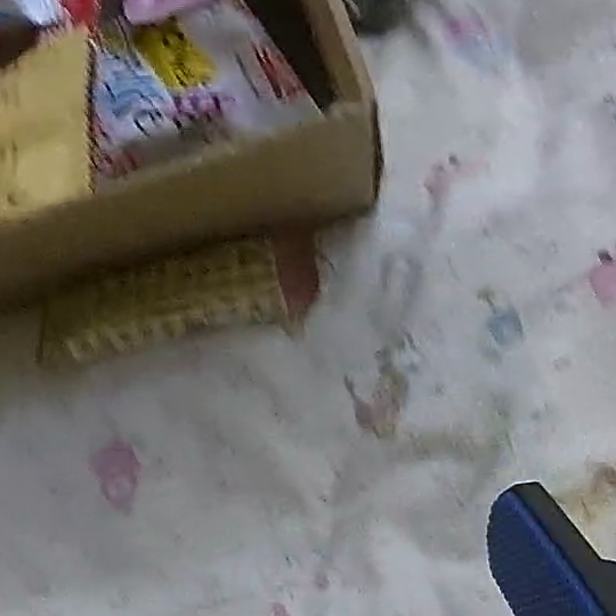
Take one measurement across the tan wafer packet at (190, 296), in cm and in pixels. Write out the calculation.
True size: about 9.4 cm
Endpoints: (40, 326), (320, 271)
Apparent size = sqrt((320 - 40)^2 + (326 - 271)^2) = 285 px
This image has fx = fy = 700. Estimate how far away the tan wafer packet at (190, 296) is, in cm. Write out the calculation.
Distance = focal length * true size / apparent size = 700 * 9.4 / 285 = 23.1 cm
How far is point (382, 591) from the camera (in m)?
0.172
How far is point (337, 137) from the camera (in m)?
0.162
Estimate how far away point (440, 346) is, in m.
0.196
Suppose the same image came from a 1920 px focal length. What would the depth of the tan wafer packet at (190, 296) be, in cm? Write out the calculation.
Distance = focal length * true size / apparent size = 1920 * 9.4 / 285 = 63.3 cm
